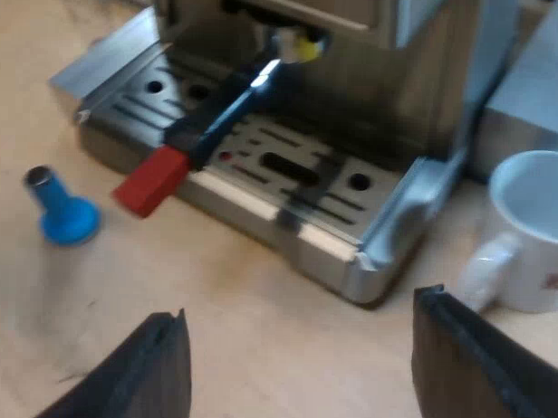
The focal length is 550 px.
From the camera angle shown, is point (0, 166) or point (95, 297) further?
point (0, 166)

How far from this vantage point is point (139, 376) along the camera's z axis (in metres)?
0.089

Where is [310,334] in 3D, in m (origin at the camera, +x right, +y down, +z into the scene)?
(0.024, 0.096, 0.423)

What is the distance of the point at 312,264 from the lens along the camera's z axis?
16.78 inches

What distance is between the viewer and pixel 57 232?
480mm

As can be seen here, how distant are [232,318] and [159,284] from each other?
7.0 centimetres

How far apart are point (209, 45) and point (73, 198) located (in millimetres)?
190

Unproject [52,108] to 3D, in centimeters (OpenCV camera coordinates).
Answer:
(-24.3, -10.9, 60.5)

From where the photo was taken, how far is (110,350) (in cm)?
42.8

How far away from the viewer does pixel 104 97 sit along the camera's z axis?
524 millimetres

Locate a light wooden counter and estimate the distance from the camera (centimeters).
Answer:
(258, 307), 44.0 centimeters

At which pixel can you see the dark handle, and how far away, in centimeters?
(222, 112), 35.0 centimeters

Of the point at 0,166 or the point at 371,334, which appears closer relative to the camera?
the point at 371,334

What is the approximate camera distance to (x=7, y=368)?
425 millimetres

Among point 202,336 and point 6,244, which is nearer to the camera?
point 202,336

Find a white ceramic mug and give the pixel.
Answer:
[530,234]

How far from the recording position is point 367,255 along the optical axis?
15.68 inches

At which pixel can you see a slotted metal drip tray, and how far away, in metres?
(285, 171), 0.460 metres

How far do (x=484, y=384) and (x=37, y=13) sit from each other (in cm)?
77.5

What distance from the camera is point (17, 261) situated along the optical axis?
485 mm

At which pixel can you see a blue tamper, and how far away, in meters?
(63, 212), 0.470 meters

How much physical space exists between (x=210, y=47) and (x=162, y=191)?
25.1cm
